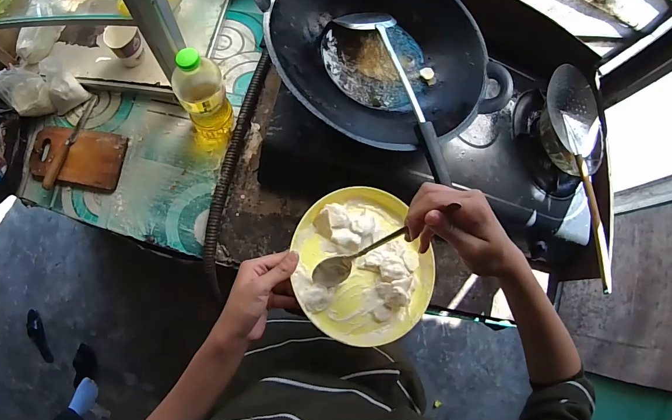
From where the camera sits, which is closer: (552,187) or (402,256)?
(402,256)

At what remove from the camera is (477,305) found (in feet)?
2.189

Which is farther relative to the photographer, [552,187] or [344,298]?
[552,187]

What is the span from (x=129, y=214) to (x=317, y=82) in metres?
0.412

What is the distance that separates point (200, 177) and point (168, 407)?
0.415 metres

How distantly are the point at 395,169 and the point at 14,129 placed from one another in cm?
71.8

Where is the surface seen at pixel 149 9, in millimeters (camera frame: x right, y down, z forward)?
(-218, -250, 346)

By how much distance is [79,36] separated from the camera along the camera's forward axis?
1.860 feet

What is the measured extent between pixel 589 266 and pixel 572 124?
0.330m

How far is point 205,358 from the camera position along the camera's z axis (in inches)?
12.79

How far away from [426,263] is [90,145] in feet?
2.017

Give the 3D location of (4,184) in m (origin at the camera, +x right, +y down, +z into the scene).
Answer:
(-0.629, -0.045, 0.468)

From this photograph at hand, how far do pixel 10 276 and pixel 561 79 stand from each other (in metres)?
2.024

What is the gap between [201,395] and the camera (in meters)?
0.320

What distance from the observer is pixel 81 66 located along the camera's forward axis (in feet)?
1.822

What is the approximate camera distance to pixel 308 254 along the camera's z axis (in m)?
0.398

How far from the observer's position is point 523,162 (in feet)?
2.111

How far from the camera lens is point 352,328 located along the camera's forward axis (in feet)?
1.279

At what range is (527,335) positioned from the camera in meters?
0.326

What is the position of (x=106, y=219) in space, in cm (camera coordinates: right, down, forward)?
(-42.2, 2.1, 56.9)

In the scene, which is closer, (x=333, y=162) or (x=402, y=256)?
(x=402, y=256)
